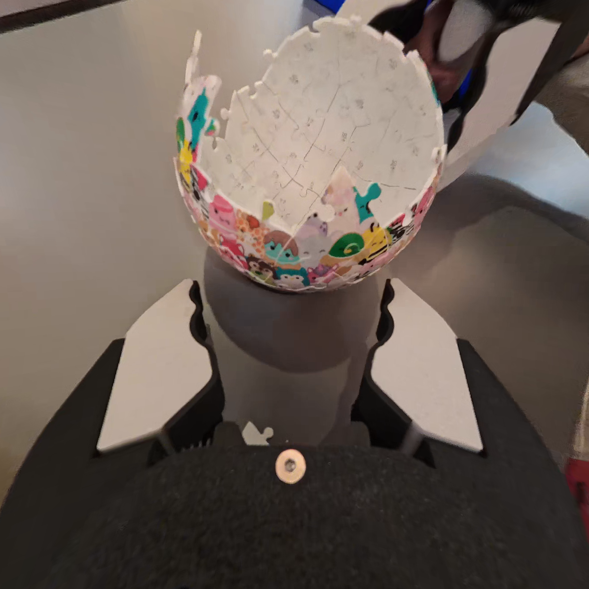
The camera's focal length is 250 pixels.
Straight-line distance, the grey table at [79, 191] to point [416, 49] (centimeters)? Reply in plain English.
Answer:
I'd say 26.9 centimetres.
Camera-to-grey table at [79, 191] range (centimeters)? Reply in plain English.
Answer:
Somewhere near 18.4 centimetres.
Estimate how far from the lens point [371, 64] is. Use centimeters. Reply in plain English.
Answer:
Close to 11.7 centimetres.
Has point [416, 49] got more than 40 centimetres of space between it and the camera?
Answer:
no
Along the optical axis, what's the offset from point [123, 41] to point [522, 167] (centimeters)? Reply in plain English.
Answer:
Approximately 4.3 centimetres.
